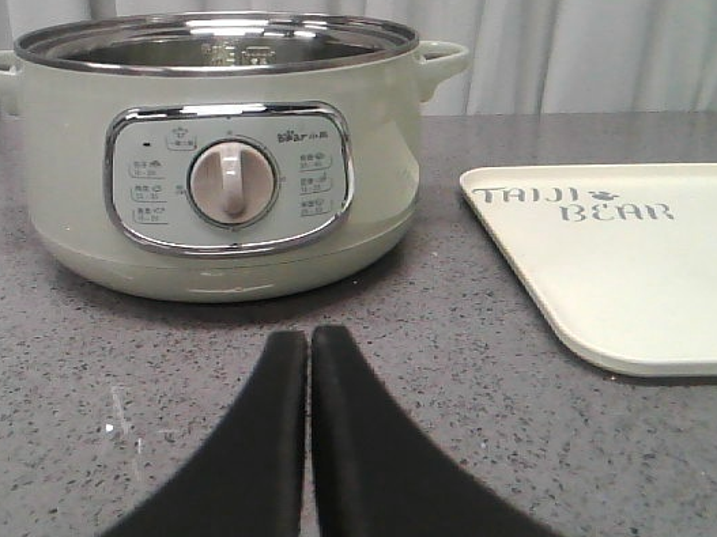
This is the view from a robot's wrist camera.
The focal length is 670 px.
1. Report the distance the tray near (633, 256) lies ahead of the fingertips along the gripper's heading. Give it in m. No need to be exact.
approximately 0.28 meters
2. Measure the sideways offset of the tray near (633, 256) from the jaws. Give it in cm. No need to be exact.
right by 21 centimeters
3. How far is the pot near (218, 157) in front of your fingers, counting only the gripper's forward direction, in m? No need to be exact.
approximately 0.20 meters
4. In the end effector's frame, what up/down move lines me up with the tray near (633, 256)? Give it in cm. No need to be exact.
down by 11 centimeters
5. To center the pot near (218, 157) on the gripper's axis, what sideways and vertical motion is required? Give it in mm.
left by 36 millimeters / down by 22 millimeters
